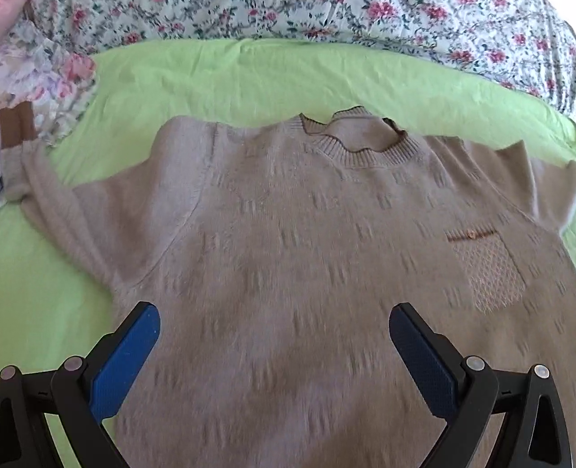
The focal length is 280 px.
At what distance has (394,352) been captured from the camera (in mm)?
172

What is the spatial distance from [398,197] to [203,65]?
340 millimetres

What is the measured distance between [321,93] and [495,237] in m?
0.300

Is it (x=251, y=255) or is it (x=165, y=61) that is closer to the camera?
(x=251, y=255)

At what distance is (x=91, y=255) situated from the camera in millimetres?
183

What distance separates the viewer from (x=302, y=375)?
0.161m

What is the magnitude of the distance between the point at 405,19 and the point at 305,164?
1.103ft

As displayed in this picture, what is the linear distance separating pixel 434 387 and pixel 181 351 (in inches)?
6.02

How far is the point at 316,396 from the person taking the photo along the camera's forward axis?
0.499 feet

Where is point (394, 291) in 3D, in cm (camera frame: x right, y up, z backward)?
(8.4, -4.5, -20.3)

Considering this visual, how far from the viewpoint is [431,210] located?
26.2cm

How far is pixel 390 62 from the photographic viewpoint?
37.5 centimetres

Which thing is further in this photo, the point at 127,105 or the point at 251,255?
the point at 127,105

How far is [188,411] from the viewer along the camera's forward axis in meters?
0.138

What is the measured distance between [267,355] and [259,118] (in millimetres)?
289

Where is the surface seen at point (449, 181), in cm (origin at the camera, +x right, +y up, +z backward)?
(20.0, 6.2, -29.5)

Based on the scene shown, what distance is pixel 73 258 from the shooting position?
0.181 meters

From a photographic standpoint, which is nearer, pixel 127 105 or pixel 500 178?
pixel 500 178

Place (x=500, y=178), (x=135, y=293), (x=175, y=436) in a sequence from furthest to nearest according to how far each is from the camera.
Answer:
(x=500, y=178)
(x=135, y=293)
(x=175, y=436)

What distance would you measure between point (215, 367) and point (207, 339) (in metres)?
0.020

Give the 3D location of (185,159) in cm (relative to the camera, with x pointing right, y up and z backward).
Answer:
(-9.4, 6.8, -23.7)

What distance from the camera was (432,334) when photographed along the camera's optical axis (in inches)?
3.23

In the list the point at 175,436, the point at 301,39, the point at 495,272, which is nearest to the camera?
the point at 175,436
